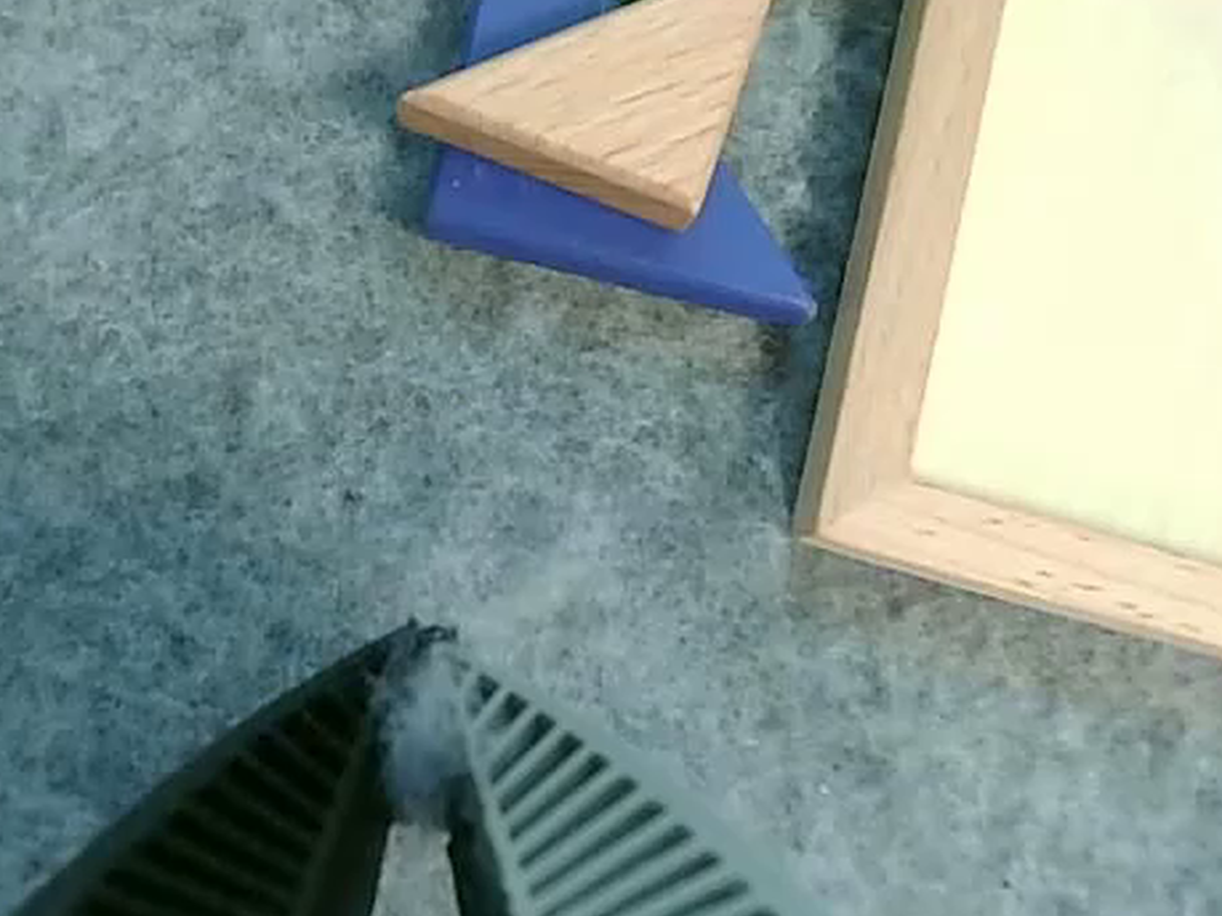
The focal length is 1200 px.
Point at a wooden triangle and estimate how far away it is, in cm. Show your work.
Pixel: (613, 107)
Edge pixels: (587, 21), (666, 225)
Apparent size = sqrt((666 - 587)^2 + (225 - 21)^2) = 219 px
True size: about 2.4 cm
Depth = focal length * true size / apparent size = 1200 * 2.4 / 219 = 13.2 cm
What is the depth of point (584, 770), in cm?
10.1
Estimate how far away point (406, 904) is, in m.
0.135
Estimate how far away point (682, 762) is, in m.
0.139
